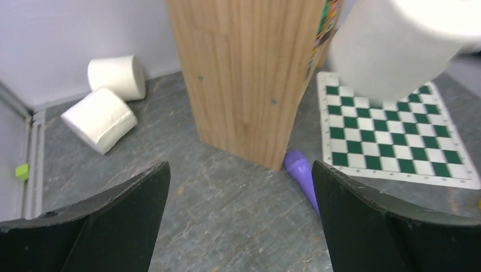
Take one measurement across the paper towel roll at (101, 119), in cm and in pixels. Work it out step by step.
Physical size ≈ 10.9 cm
Edges: (82, 99), (119, 138)
Size in pixels = √((119 - 82)² + (138 - 99)²) = 54 px
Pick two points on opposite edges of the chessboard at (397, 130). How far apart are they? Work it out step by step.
Physical size ≈ 33.4 cm
Edges: (321, 123), (458, 136)
Size in pixels = √((458 - 321)² + (136 - 123)²) = 138 px
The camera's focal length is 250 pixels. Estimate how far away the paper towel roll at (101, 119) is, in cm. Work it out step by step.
Depth = focal length · physical size / size in pixels = 250 · 10.9 / 54 = 50.5 cm
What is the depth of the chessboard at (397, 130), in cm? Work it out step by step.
Depth = focal length · physical size / size in pixels = 250 · 33.4 / 138 = 60.5 cm
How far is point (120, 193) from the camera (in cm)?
9.3
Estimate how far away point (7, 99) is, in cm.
60.4
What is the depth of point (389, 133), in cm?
59.8
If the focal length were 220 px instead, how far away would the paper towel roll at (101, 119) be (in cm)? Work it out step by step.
Depth = focal length · physical size / size in pixels = 220 · 10.9 / 54 = 44.4 cm
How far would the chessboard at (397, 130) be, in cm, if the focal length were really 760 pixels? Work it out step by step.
Depth = focal length · physical size / size in pixels = 760 · 33.4 / 138 = 183.9 cm
